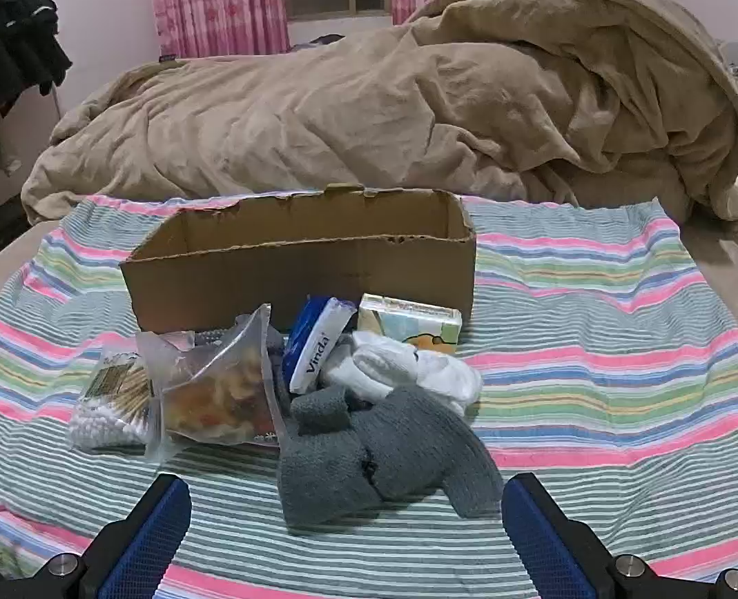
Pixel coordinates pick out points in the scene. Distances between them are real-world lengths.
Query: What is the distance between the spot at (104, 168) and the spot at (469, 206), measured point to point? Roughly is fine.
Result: 595 mm
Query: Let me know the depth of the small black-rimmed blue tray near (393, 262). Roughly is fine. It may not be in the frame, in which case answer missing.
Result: missing
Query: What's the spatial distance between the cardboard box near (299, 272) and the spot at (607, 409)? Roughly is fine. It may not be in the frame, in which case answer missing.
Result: 230 mm
